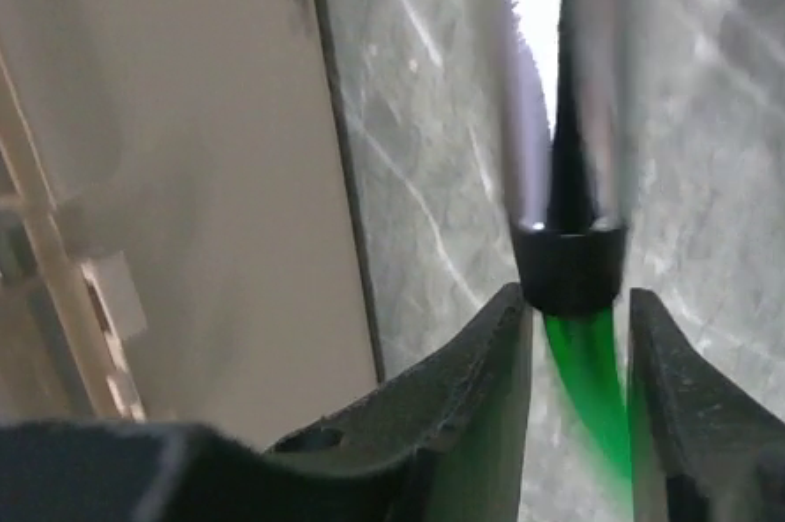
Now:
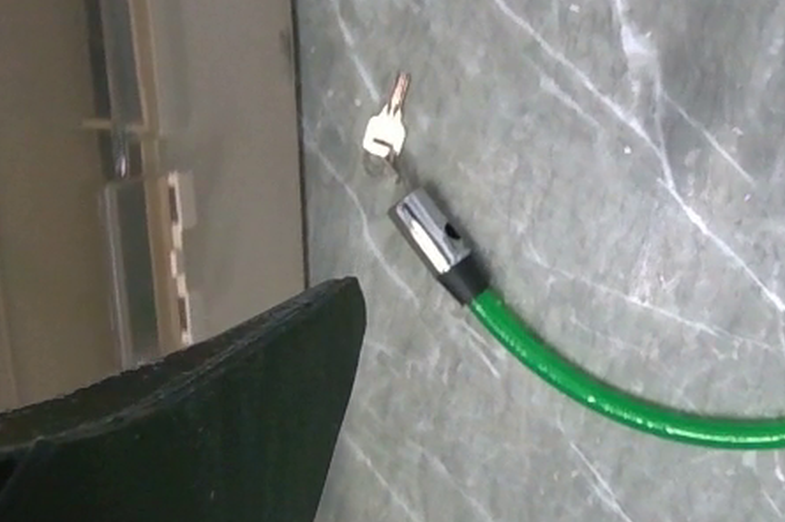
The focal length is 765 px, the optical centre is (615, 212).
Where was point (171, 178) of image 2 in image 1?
[87, 272]
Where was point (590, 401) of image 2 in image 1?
hidden
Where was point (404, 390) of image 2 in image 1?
hidden
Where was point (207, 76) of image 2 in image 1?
[146, 73]
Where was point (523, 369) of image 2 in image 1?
hidden
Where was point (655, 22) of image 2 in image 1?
out of view
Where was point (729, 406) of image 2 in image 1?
out of view
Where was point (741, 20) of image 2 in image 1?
out of view
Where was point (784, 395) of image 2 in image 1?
out of view
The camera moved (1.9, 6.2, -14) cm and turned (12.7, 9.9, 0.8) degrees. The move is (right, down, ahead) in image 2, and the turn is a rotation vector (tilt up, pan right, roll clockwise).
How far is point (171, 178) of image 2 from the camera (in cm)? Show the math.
Same point in image 1: (87, 272)
Lens distortion: small
Without the rotation = (87, 272) rotated by (-12.7, -9.9, -0.8) degrees = (-170, 484)
Parallax in x = -170 - 171 = -341 px
Pixels from centre = -170 - 615 = -785 px
Depth = (focal length · move right - pixels from centre · move ahead) / parallax = (765 · 1.9 - (-785) · (-14)) / (-341) = (1453.5 - 10990) / (-341) = -9536.5 / (-341) = 28.0 cm
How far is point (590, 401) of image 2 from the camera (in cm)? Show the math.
Same point in image 1: hidden, so can't triangulate
Estimated depth ≈ 37.2 cm
